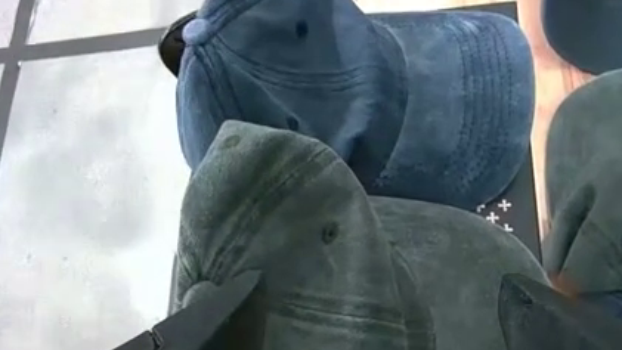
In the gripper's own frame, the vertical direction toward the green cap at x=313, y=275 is down.
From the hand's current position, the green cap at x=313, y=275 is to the left.
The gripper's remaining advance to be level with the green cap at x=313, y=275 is 3.3 inches.
